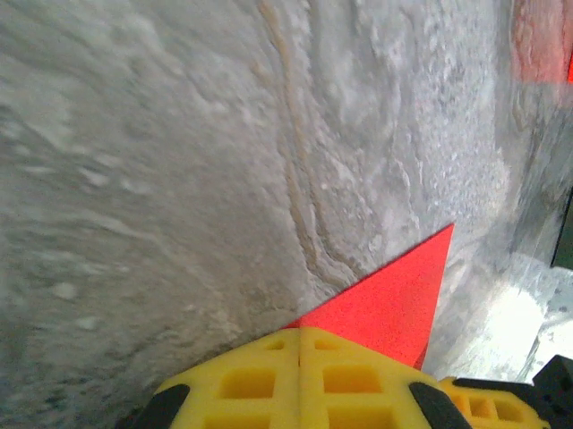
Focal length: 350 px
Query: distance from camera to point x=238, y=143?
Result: ~6.2 centimeters
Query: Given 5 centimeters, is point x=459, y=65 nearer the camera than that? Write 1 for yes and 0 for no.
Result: 0
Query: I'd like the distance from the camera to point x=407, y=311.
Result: ~14.2 centimeters
